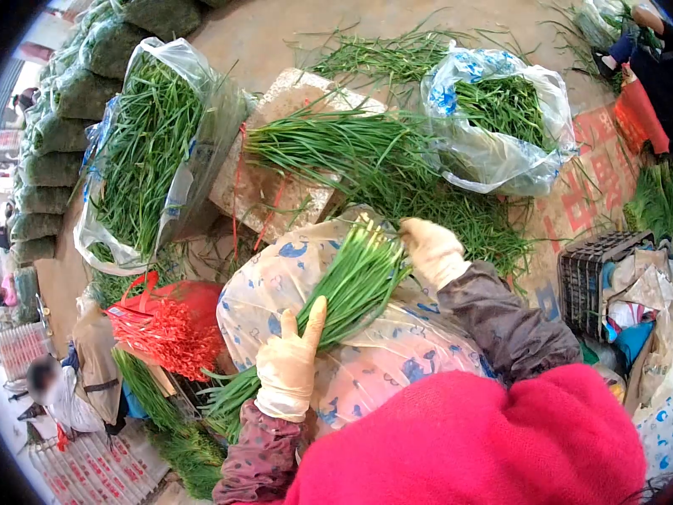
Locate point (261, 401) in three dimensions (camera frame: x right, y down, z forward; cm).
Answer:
(-9.8, 18.9, 27.9)

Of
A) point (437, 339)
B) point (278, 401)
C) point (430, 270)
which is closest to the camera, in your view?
point (278, 401)

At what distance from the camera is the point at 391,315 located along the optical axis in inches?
14.53

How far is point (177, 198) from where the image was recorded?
0.460 meters

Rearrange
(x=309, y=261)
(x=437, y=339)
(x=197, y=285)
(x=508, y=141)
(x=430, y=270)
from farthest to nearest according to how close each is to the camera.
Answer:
(x=197, y=285) → (x=508, y=141) → (x=309, y=261) → (x=430, y=270) → (x=437, y=339)

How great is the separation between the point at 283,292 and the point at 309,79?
0.540m

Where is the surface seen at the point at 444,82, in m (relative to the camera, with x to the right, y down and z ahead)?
(0.290, -0.473, 0.551)

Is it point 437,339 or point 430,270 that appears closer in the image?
point 437,339

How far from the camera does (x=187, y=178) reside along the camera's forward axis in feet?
1.487

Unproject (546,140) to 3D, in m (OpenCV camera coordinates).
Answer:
(0.629, -0.345, 0.531)

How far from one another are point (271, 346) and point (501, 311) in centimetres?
30.4

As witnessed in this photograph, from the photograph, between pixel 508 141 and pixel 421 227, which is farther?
pixel 508 141

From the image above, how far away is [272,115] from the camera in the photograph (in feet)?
1.936

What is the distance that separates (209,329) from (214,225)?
63.2 cm

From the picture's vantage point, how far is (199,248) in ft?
3.238

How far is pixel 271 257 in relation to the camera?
0.446 meters

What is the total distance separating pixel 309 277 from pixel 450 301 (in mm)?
222

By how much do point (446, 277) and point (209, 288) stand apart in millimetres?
902

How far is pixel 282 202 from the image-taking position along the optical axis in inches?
23.71

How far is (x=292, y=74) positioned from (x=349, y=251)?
53.4 centimetres

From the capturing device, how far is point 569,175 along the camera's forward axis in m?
0.697

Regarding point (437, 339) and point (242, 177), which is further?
point (242, 177)

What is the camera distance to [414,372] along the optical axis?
28.3 centimetres
